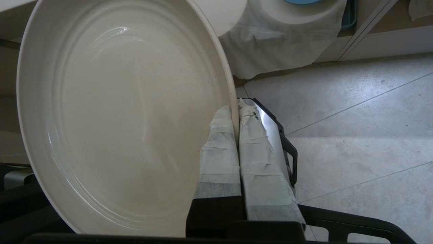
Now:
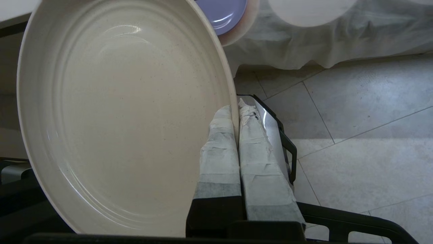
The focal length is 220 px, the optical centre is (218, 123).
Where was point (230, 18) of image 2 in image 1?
hidden
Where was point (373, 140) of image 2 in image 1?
[302, 138]
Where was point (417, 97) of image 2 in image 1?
[336, 100]
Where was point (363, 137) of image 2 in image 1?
[293, 136]
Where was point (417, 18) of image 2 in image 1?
[286, 34]
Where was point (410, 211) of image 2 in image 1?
[333, 203]
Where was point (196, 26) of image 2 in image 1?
moved
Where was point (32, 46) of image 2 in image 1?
moved
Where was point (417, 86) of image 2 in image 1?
[337, 90]
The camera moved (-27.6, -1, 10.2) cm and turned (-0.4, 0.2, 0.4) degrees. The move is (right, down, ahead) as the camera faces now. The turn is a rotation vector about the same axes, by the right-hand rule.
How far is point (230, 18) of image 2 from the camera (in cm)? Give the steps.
Match in image 1: hidden, so can't triangulate
Depth ~ 62.0 cm
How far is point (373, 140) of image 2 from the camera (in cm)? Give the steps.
Match in image 1: (302, 138)
Lens distortion: small
With the camera's turn undone = (302, 138) rotated by (0.4, -0.2, -0.4) degrees = (301, 136)
Parallax in x = 301 - 373 = -72 px
Pixels from centre = 301 - 218 = 83 px
Depth = (focal length * move right - pixels from centre * move ahead) / parallax = (220 * (-27.6) - 83 * 10.2) / (-72) = (-6072 - 846.6) / (-72) = -6918.6 / (-72) = 96.1 cm
